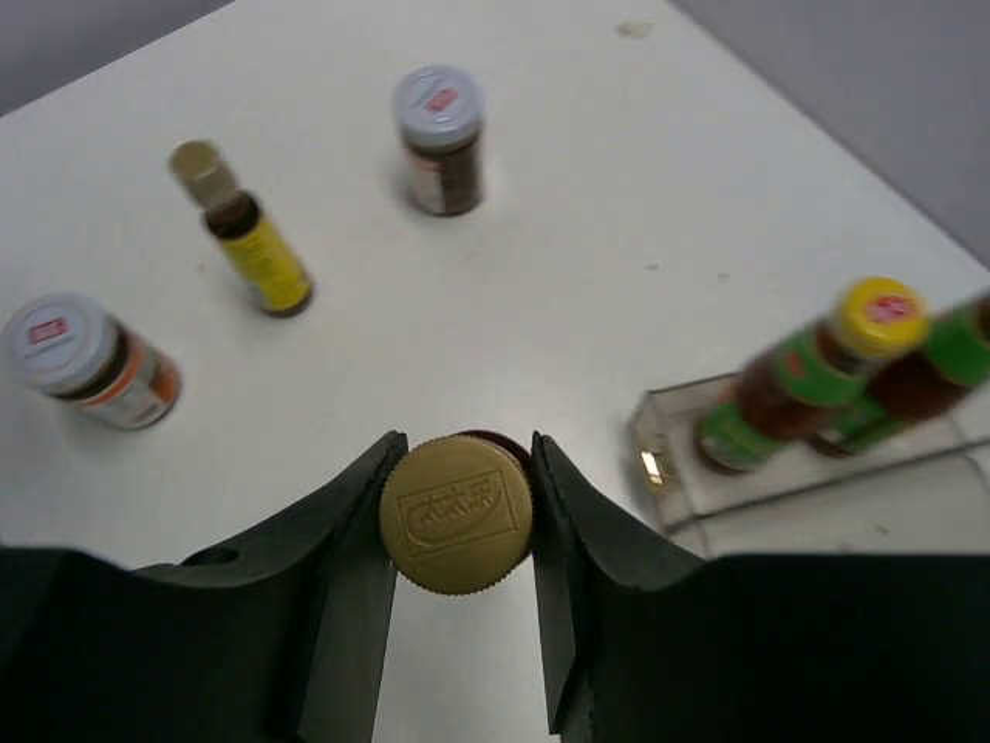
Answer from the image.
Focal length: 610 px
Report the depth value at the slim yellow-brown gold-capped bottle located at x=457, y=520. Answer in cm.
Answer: around 10.7cm
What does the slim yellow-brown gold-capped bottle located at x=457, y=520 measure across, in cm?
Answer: around 2.7cm
